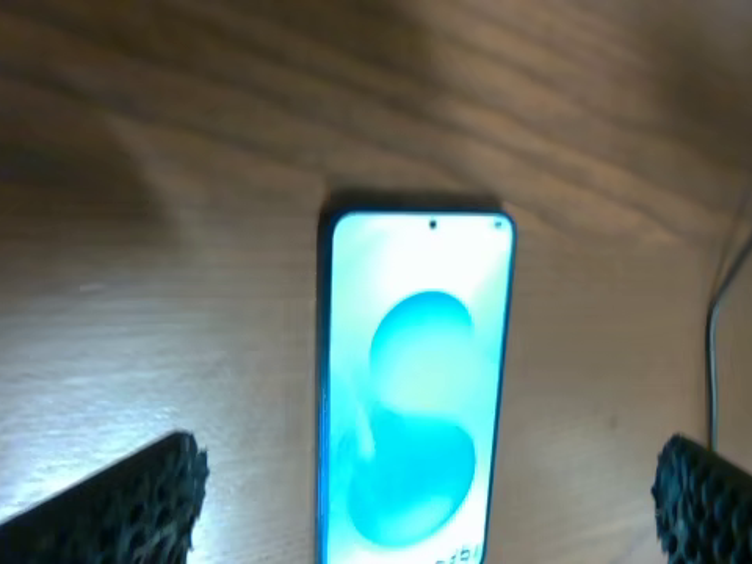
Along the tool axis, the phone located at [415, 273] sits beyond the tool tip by 0.08 metres.
